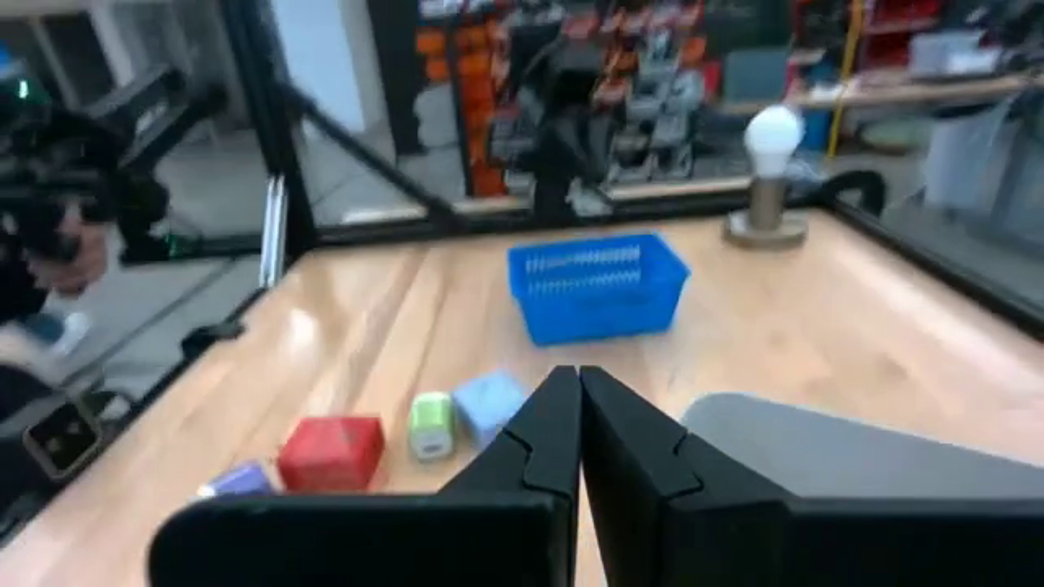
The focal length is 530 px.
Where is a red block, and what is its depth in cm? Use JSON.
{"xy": [331, 450], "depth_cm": 32.7}
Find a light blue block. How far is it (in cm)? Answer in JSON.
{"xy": [491, 397], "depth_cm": 36.3}
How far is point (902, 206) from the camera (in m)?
2.903
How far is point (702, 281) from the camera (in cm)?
55.4
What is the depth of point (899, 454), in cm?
22.8
